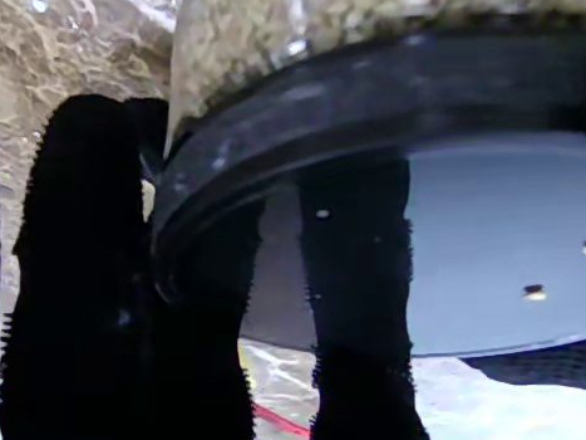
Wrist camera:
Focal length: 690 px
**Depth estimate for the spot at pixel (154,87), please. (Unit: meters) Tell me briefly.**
Roughly 0.212 meters.

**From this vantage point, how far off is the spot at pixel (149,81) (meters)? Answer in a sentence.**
The spot at pixel (149,81) sits about 0.209 meters away.

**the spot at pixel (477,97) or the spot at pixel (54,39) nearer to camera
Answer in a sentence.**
The nearer one is the spot at pixel (477,97).

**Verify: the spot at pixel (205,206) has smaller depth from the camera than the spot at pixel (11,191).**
Yep

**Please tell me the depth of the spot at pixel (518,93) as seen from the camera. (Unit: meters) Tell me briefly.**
0.078 meters.

